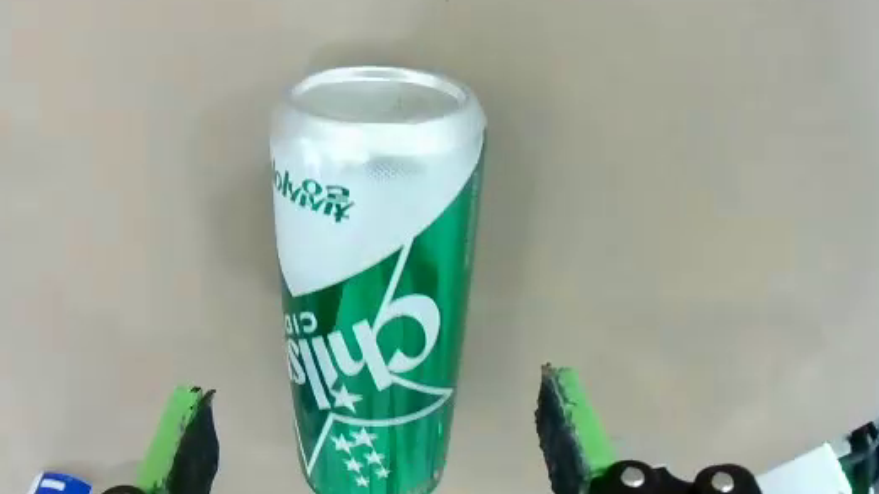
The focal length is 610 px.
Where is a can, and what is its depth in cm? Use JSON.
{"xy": [377, 145], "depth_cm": 12.8}
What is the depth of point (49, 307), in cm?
21.4
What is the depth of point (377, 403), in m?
0.16
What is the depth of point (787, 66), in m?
0.16
